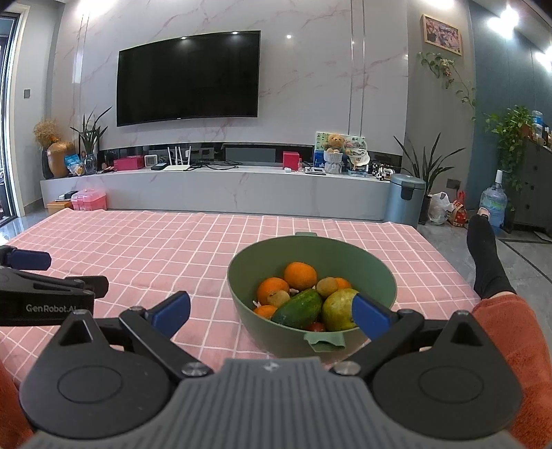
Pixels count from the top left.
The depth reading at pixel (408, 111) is 1.71 metres.
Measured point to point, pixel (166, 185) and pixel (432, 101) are 2.24 metres apart.
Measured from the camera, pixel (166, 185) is 1.77 metres away.
